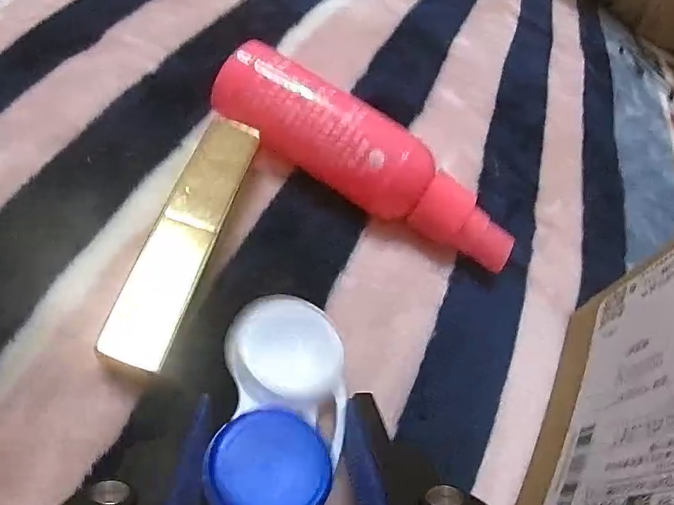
Operator: Would you mind estimating how wide the gold tube located at (144,321) is? Answer in millimetres.
Robot: 18
Operator: Depth to the gold tube located at (144,321), please. Answer in millimetres.
Robot: 120
